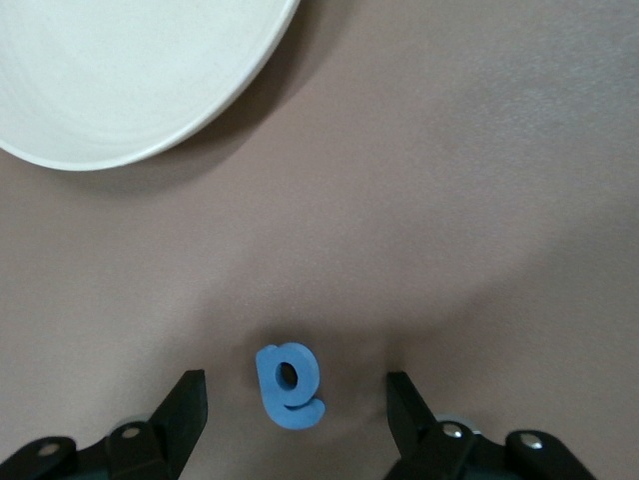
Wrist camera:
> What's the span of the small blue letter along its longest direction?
3.3 cm
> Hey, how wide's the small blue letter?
2.3 cm
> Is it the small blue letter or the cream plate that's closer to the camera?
the small blue letter
